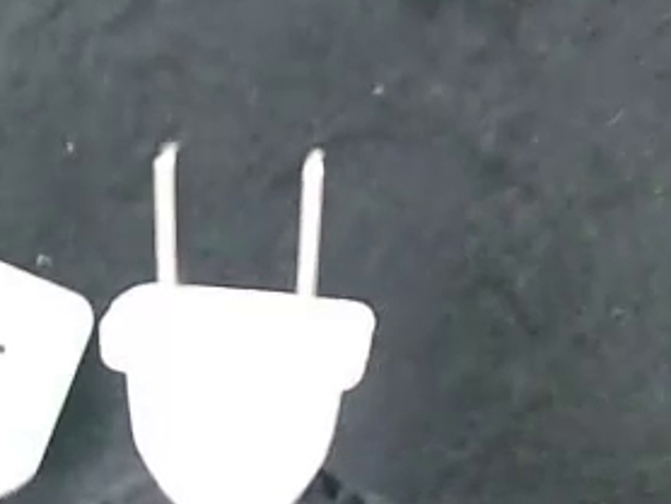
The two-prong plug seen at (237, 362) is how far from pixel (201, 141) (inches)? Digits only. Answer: 2.7
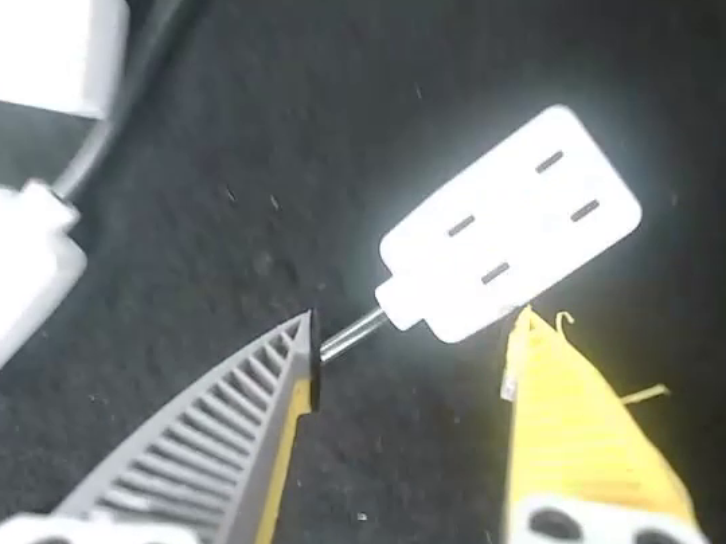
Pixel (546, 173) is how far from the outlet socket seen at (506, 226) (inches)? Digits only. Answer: 0.5
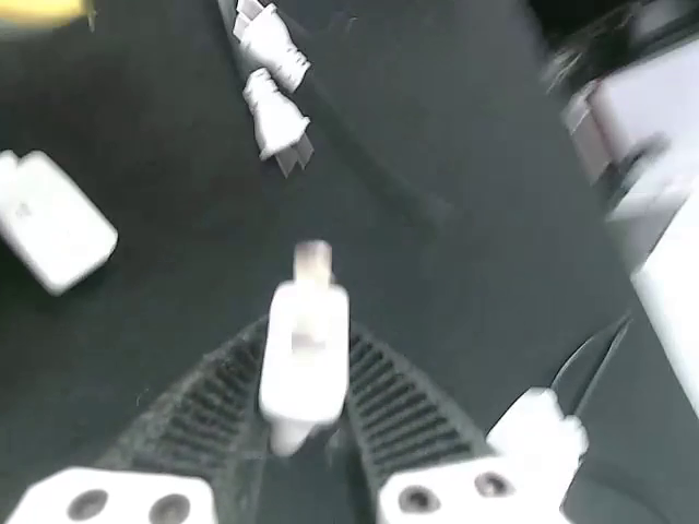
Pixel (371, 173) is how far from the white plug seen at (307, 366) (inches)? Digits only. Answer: 8.9
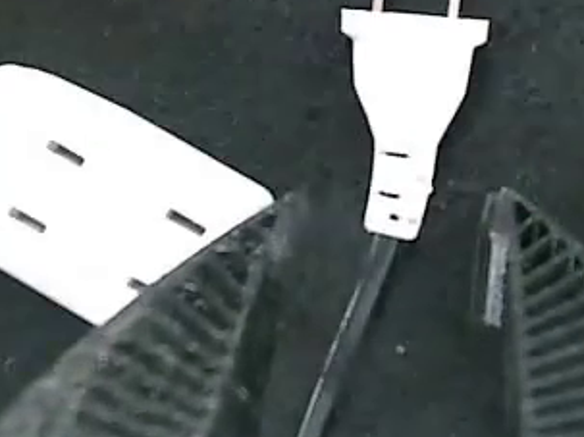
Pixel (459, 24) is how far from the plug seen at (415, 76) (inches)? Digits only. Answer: 0.5
